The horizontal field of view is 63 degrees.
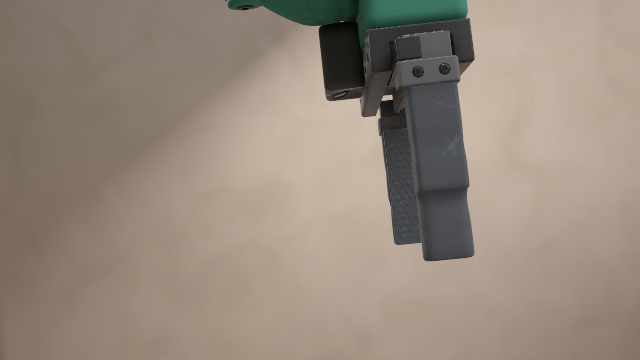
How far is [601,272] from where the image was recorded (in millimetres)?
2524

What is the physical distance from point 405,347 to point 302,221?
788 mm

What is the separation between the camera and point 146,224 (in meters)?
2.626

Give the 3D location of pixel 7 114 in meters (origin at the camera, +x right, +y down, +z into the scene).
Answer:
(-1.604, -0.336, 2.691)

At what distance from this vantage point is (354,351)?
2547mm

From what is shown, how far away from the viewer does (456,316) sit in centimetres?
253.8

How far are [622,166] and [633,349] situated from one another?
87.4 cm

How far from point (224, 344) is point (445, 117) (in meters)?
2.554

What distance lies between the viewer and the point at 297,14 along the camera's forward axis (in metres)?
0.256

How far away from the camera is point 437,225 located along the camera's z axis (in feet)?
0.712

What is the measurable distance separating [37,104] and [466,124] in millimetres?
2178

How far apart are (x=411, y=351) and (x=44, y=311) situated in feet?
6.001

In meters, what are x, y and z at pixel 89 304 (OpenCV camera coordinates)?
(-1.149, 0.620, 2.613)

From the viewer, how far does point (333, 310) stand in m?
2.563

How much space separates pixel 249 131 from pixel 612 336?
2.016 m

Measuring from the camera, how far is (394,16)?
23.5cm

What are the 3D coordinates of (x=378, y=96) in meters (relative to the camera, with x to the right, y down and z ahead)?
(0.032, -0.045, 0.284)

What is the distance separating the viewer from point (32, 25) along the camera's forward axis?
2715 millimetres
